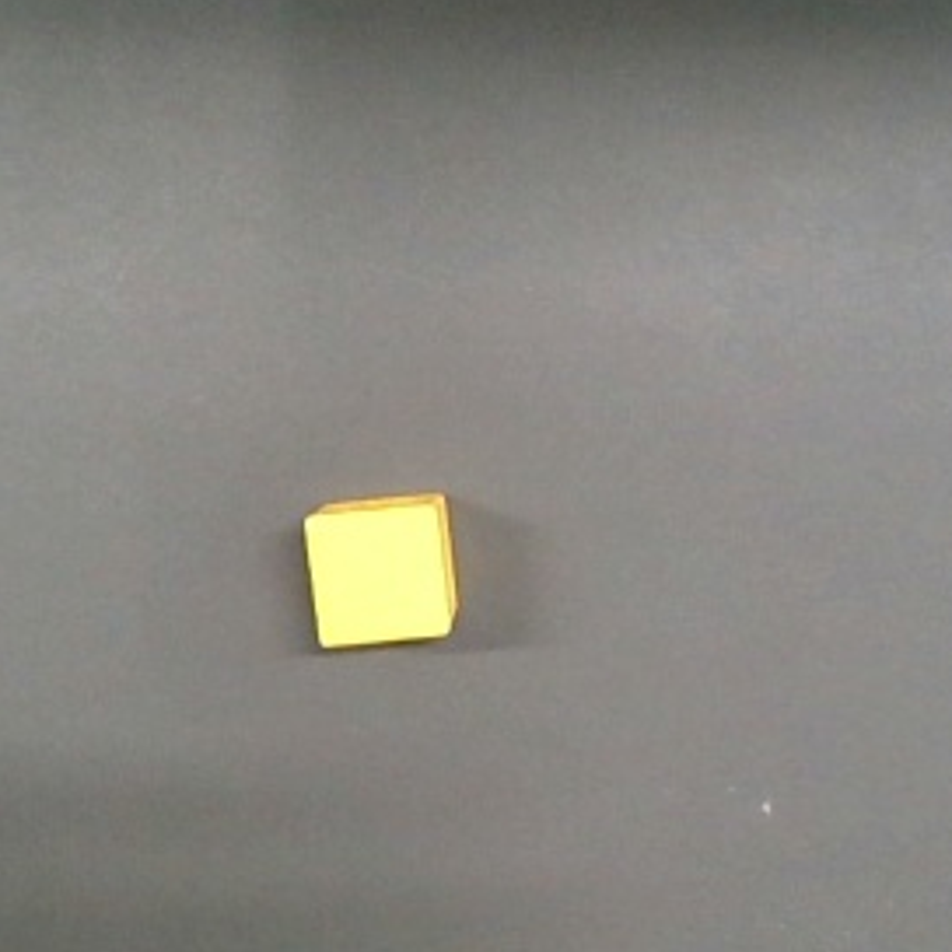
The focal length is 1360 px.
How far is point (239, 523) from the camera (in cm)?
55.1
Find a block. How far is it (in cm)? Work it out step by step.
Location: (379, 558)
Opposite edges: (374, 498), (389, 641)
Apparent span = sqrt((389 - 374)^2 + (641 - 498)^2) = 144 px
True span: about 5.3 cm
Depth = focal length * true span / apparent span = 1360 * 5.3 / 144 = 50.1 cm
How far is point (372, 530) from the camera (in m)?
0.503
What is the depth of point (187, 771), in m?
0.566
